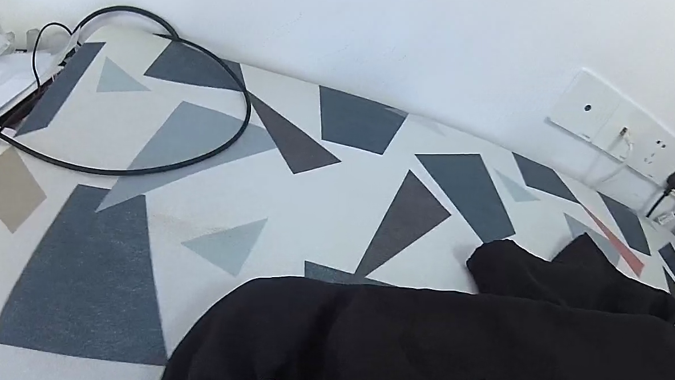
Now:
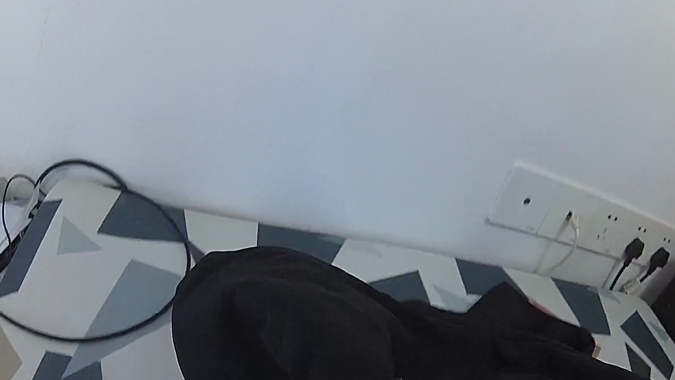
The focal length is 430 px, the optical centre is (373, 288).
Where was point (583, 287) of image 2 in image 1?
[625, 207]
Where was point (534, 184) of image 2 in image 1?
[597, 93]
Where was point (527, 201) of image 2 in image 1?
[588, 108]
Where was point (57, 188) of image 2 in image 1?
[100, 32]
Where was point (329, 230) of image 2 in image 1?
[392, 103]
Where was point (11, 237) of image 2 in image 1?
[40, 81]
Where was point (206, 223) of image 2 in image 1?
[264, 78]
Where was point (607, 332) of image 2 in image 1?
[648, 253]
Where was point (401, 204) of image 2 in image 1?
[469, 87]
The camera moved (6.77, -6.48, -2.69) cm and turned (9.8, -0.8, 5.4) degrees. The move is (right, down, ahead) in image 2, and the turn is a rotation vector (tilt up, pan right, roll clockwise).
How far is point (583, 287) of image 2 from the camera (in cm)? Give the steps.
Same point in image 1: (625, 207)
Lens distortion: too large to triangulate
Depth by eye ~ 65.4 cm
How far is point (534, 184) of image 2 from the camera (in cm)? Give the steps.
Same point in image 1: (597, 93)
Lens distortion: too large to triangulate
Depth by eye ~ 53.6 cm
